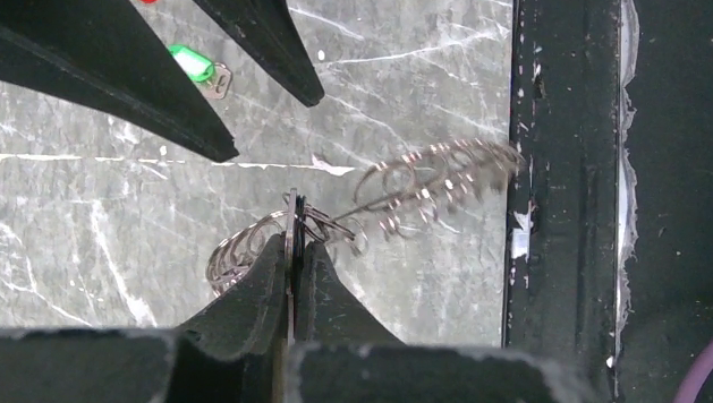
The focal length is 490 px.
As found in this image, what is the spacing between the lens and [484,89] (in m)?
0.340

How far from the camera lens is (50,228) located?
382mm

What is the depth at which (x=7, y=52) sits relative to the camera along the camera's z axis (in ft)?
0.339

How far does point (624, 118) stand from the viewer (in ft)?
1.042

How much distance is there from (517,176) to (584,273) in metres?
0.073

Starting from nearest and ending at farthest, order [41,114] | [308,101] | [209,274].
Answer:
[308,101]
[209,274]
[41,114]

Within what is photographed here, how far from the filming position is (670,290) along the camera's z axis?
0.303m

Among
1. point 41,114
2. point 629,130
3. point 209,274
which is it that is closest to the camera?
point 629,130

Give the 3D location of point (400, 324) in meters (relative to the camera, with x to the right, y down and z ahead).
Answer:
(0.029, 0.082, 0.331)

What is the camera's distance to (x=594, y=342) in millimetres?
308

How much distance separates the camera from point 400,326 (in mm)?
330

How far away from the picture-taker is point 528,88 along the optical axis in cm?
33.4

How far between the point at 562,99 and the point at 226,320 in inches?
11.99

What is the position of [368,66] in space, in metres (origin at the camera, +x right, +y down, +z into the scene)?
(0.008, -0.098, 0.355)

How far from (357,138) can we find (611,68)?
17.1cm

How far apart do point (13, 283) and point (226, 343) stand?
408mm

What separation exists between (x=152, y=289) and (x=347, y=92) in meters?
0.208

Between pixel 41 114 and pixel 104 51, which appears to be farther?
pixel 41 114

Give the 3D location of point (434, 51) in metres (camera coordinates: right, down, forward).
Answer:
(0.055, -0.106, 0.348)

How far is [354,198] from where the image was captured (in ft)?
1.133

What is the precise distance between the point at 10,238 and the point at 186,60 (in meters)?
0.211

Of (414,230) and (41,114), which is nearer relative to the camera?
(414,230)

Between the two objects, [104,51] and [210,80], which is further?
[210,80]
